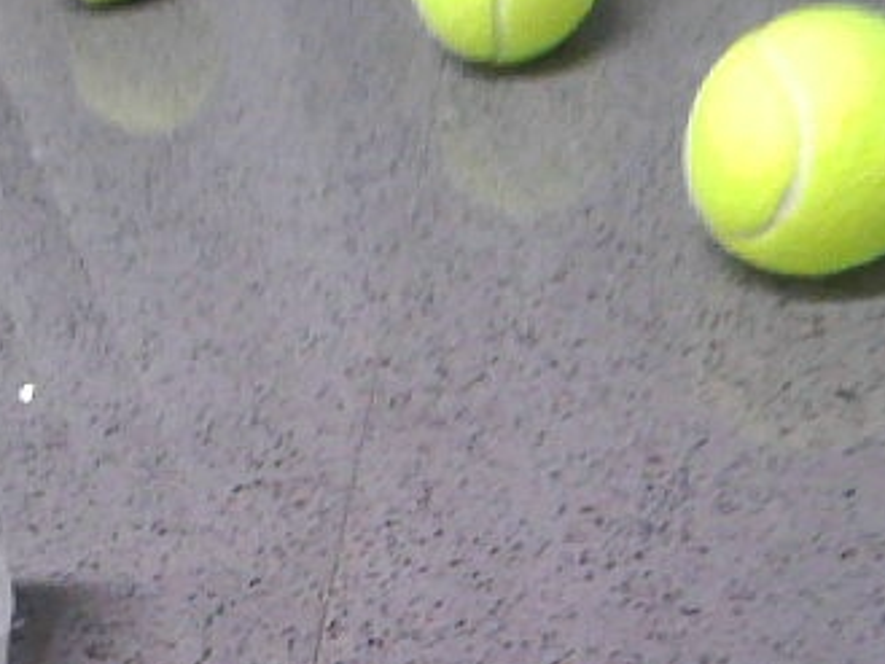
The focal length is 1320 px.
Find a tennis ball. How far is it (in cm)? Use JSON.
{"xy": [827, 119], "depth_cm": 31.9}
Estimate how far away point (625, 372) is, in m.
0.348
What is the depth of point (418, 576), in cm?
31.2
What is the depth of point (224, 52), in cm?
53.1
